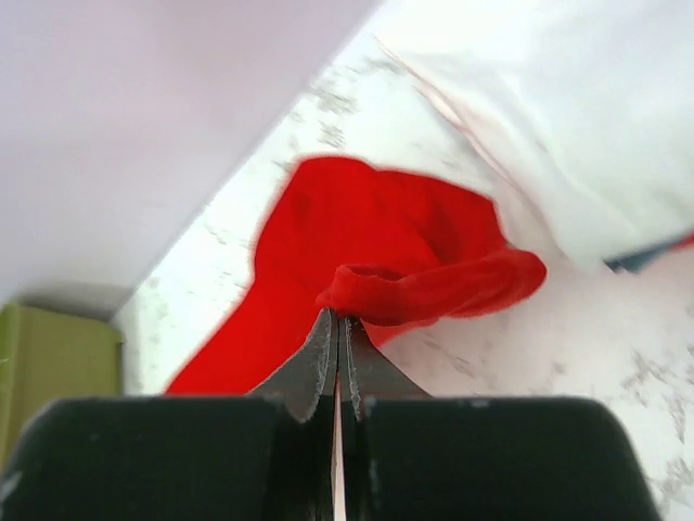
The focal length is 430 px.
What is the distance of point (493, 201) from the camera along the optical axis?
35.9cm

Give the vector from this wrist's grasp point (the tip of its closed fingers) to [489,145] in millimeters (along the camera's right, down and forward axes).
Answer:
(70, -75, 51)

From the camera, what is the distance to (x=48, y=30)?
425mm

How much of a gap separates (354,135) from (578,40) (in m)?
0.33

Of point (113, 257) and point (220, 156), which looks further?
point (113, 257)

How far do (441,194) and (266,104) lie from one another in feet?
1.04

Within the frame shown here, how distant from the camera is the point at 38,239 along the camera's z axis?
610mm

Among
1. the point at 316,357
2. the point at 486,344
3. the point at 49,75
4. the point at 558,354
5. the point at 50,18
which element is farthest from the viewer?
the point at 49,75

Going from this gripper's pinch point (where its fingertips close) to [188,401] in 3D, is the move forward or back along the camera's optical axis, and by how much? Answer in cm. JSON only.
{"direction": "back", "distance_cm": 11.4}

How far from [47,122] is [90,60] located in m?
0.10

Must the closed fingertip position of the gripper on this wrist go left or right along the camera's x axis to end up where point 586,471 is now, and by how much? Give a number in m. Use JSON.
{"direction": "right", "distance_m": 0.020}

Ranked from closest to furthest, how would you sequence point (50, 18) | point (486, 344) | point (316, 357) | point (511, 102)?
point (316, 357) < point (511, 102) < point (486, 344) < point (50, 18)

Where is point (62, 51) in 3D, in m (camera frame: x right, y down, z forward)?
(-0.299, -0.222, 0.443)

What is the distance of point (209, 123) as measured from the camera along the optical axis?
0.56 m

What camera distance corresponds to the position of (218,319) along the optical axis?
1.880 ft

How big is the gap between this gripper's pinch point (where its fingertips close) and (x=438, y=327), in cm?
23.5

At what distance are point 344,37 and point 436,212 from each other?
12.18 inches

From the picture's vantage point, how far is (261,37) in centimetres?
50.4

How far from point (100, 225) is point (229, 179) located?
203 millimetres

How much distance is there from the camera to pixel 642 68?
16.2cm

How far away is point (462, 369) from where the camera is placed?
0.34 m

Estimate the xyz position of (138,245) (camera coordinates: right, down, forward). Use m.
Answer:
(-0.337, -0.026, 0.687)

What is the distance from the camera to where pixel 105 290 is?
2.423ft

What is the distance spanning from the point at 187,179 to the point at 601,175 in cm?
57.3

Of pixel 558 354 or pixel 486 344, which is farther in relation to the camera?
pixel 486 344

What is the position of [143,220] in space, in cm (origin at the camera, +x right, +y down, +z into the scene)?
(-31.2, -6.3, 65.2)
